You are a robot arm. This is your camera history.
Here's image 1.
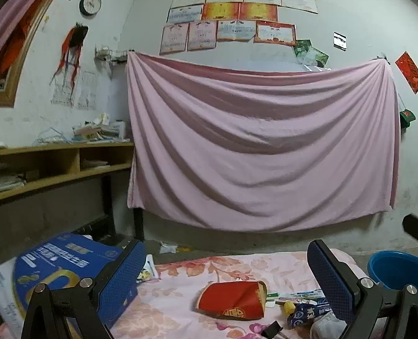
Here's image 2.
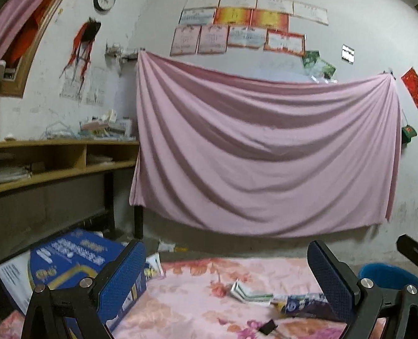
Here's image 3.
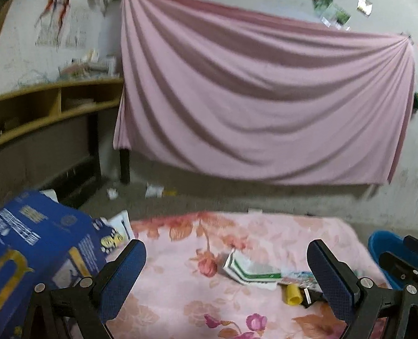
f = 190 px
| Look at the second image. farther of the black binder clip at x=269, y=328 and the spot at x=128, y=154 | the spot at x=128, y=154 |
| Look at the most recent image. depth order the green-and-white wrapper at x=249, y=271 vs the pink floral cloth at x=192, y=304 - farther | the green-and-white wrapper |
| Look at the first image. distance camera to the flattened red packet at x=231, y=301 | 188 millimetres |
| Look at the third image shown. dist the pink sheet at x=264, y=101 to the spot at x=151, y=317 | 1005 millimetres |
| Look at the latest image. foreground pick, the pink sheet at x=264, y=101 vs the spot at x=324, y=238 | the spot at x=324, y=238 |
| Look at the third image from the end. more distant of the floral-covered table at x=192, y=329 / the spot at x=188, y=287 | the spot at x=188, y=287 |
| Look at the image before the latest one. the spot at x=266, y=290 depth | 288 millimetres |
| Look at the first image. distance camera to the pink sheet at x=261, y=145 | 1054 millimetres |
